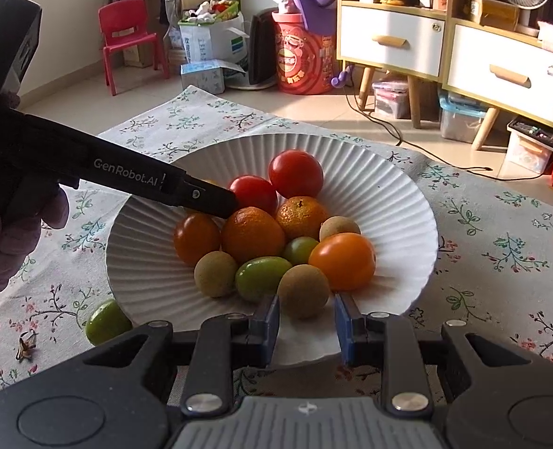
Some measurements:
how far away is the flowered cloth at (x=520, y=276) from the camera in this shot Approximately 8.0in.
i need the depth for the dried calyx at (x=26, y=342) Approximately 7.6in.
depth from camera for point (x=314, y=366) Approximately 6.9in.
Would point (x=379, y=172) be farther from the viewpoint than point (x=542, y=58)? Yes or no? No.
Depth reading at point (x=359, y=161)? Approximately 10.4in.
Looking at this photo, what's the depth of point (x=86, y=241)? Approximately 10.7in.
Point (x=55, y=34) or point (x=264, y=190), farther from camera? Point (x=55, y=34).
Estimate the distance that separates the dried calyx at (x=26, y=342) and the flowered cloth at (x=520, y=276). Approximately 14.1in.
